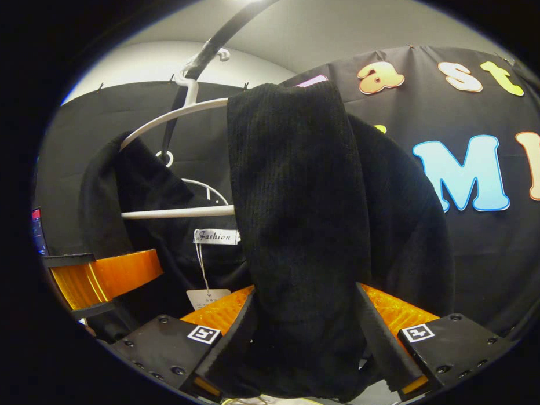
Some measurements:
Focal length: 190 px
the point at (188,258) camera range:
17.5 centimeters
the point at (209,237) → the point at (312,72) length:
119.2 centimeters
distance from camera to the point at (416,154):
47.2 centimeters
